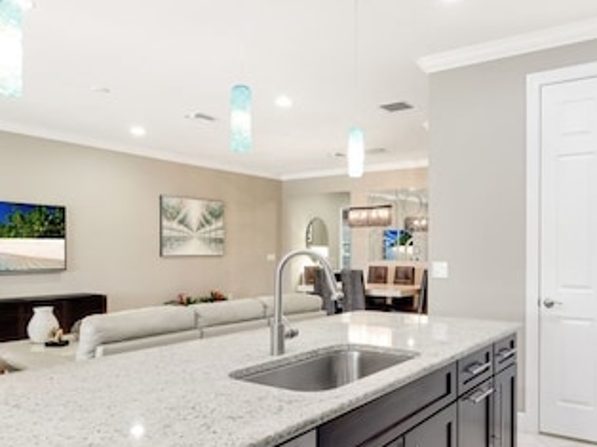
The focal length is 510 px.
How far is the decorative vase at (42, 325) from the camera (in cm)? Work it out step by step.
Endpoints: (44, 306), (44, 345)
True size ~ 31.9 cm
Apparent size = 345 - 306 = 39 px
Distance = focal length * true size / apparent size = 510 * 31.9 / 39 = 417.2 cm
